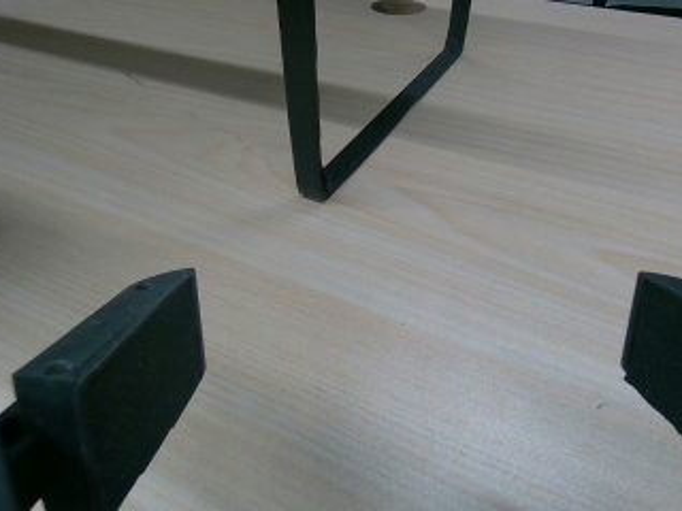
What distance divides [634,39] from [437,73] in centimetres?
13.0

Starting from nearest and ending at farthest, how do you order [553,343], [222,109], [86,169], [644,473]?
[644,473], [553,343], [86,169], [222,109]

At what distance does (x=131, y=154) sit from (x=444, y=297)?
0.383 ft

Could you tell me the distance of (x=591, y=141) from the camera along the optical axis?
0.532 ft

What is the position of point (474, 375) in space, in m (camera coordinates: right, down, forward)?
(0.027, 0.025, 0.094)

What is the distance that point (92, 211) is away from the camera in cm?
13.7

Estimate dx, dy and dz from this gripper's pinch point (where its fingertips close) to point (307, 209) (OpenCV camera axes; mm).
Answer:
(-25, -20, 24)

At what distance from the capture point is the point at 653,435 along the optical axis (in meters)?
0.083

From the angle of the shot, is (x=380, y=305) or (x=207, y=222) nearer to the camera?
(x=380, y=305)

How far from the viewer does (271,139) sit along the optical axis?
0.546 feet

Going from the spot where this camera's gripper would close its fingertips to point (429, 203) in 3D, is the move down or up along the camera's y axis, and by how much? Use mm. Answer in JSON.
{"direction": "up", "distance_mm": 22}

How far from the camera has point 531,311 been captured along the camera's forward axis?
0.346 ft

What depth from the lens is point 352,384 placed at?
0.093 m

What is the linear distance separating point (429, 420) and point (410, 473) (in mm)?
11

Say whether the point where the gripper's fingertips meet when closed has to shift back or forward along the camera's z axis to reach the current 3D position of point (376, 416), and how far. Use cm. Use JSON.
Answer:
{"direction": "back", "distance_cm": 2.4}

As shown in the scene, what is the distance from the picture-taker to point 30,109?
0.187 meters

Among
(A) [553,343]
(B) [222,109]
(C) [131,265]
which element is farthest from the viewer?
(B) [222,109]

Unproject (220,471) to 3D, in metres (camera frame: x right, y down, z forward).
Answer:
(-0.021, 0.038, 0.081)

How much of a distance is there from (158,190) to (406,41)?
161 millimetres

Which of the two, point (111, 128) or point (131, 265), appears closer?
point (131, 265)

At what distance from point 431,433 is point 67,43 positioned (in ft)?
0.856

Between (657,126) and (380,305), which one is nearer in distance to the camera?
(380,305)

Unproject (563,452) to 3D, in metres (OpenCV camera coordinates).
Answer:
(0.040, 0.036, 0.081)

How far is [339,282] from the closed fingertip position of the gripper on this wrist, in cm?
1.6

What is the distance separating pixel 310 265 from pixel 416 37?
0.180 meters

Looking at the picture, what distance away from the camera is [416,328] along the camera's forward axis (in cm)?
10.3

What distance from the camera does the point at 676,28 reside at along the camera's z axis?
10.05 inches
